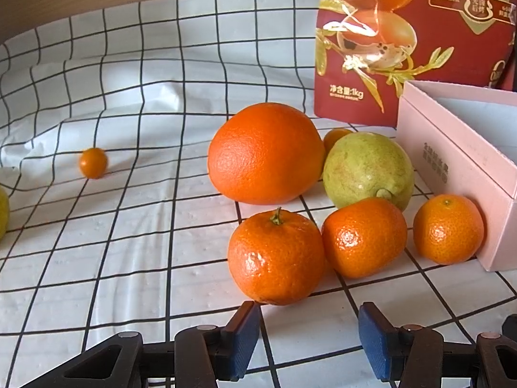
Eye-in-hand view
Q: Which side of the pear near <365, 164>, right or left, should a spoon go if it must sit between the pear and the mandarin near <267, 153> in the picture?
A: left
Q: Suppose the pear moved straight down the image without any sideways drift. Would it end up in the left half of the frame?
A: no
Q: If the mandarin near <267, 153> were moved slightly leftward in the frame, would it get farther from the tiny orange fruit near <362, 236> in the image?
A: yes
